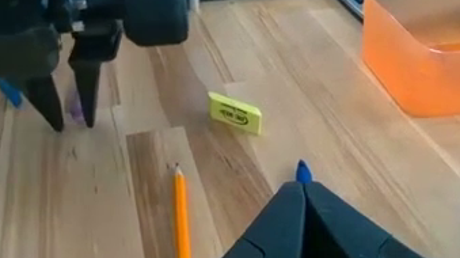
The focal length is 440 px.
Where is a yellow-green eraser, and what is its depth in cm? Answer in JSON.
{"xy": [235, 113], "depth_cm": 34.0}
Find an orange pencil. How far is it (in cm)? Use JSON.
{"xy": [183, 224], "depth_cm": 26.5}
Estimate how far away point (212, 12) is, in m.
0.499
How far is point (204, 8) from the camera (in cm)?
50.6
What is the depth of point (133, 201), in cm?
28.4
